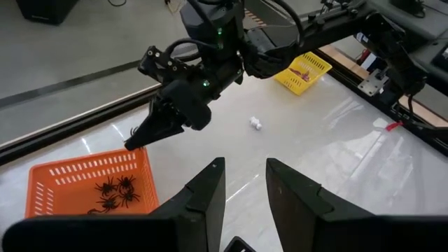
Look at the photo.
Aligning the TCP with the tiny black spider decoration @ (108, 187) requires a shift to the left.
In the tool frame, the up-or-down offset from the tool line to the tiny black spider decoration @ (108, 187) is 159 mm down.
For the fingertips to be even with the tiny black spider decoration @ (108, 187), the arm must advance 211 mm.
